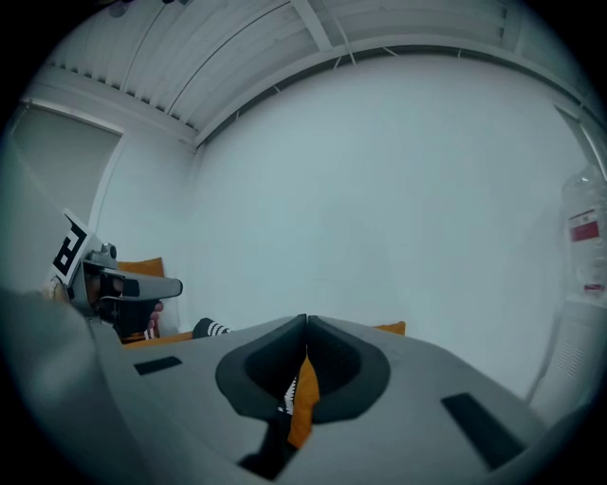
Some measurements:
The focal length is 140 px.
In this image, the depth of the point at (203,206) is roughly 125.5 centimeters.
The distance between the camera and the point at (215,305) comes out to 94.3 centimeters.
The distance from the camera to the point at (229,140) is 128.3 centimeters.
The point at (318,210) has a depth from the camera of 67.9 centimeters.
